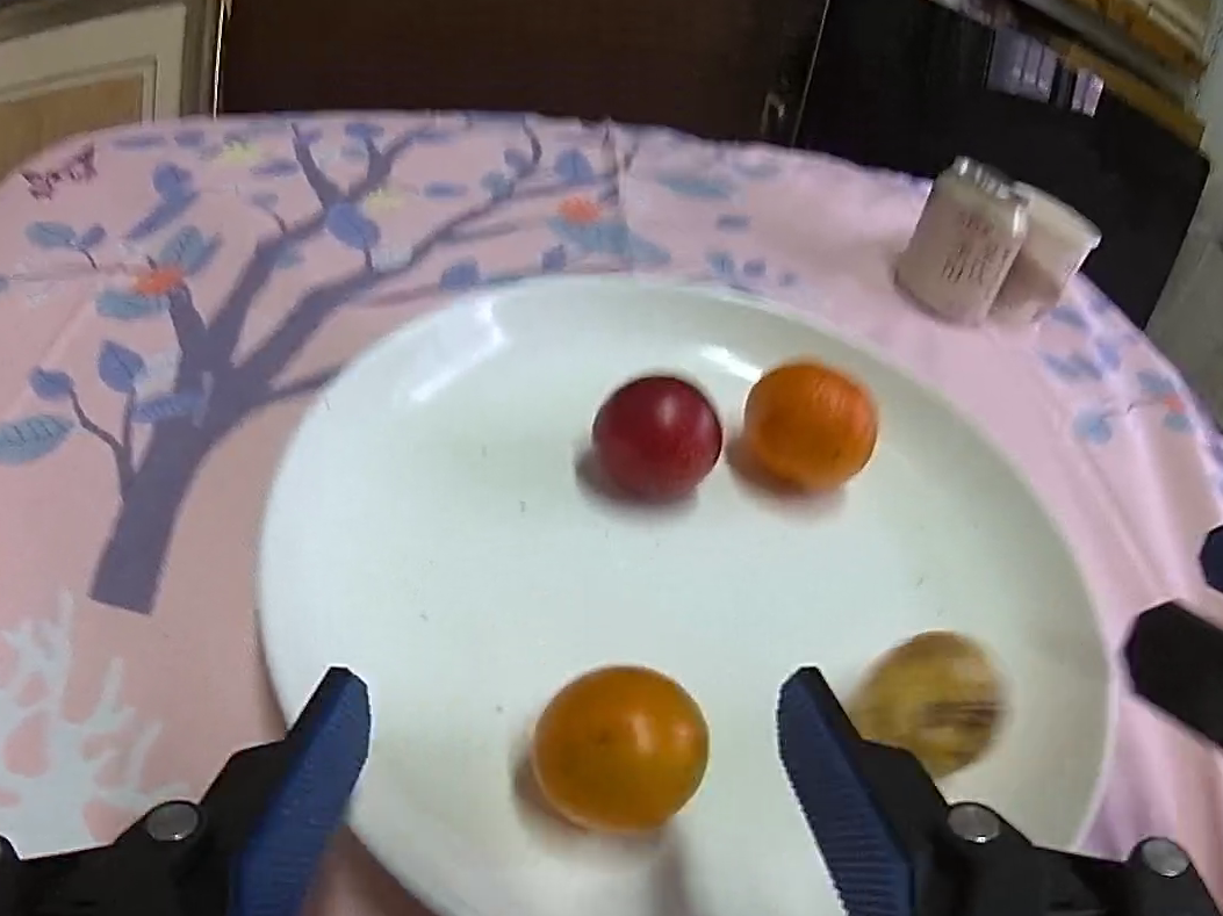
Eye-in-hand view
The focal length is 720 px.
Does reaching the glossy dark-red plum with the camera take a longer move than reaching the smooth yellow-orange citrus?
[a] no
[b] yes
[b]
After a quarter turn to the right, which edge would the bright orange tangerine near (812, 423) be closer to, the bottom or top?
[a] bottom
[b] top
[a]
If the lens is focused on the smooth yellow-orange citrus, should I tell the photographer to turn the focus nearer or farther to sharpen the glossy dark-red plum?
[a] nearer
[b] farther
[b]
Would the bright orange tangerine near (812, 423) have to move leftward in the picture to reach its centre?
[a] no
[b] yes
[b]
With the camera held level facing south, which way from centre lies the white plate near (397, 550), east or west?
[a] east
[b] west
[a]
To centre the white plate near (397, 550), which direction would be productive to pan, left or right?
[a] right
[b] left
[b]
